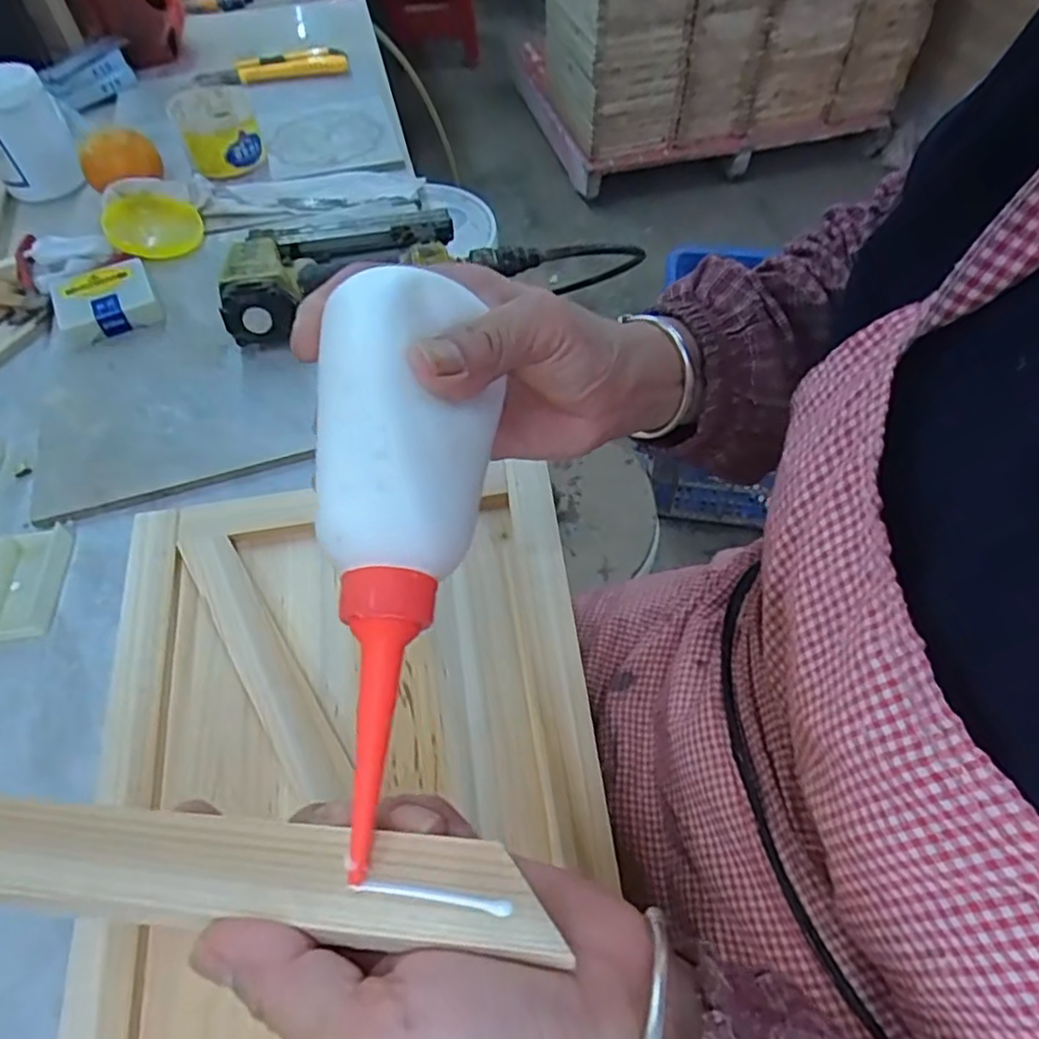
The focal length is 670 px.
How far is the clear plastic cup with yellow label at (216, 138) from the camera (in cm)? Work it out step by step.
Edges: (197, 87), (237, 178)
Physical span ≈ 10.0 cm
Span in the image = √((237 - 197)² + (178 - 87)²) = 99 px
Distance = focal length · physical span / span in the image = 670 · 10.0 / 99 = 67.7 cm
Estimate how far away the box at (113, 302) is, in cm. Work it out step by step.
Edges: (54, 320), (153, 289)
Physical span ≈ 8.4 cm
Span in the image = √((153 - 54)² + (320 - 289)²) = 104 px
Distance = focal length · physical span / span in the image = 670 · 8.4 / 104 = 54.1 cm
